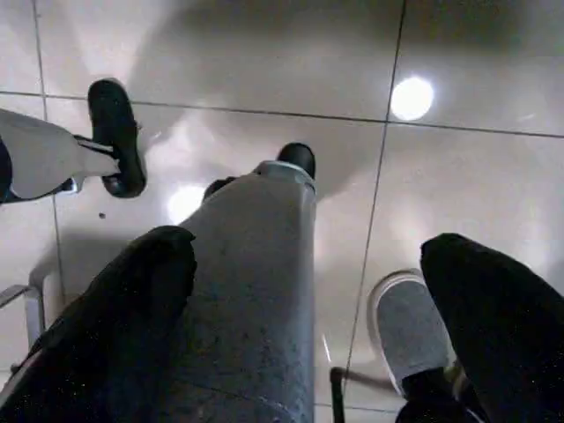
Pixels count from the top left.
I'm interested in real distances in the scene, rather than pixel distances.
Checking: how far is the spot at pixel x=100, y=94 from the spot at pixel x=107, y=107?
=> 2.0 centimeters.
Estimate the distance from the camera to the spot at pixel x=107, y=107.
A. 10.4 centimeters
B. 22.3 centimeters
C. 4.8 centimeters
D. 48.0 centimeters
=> D
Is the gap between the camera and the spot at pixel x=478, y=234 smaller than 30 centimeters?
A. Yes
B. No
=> B
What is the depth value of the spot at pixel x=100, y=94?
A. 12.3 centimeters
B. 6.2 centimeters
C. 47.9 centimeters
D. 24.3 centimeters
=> C
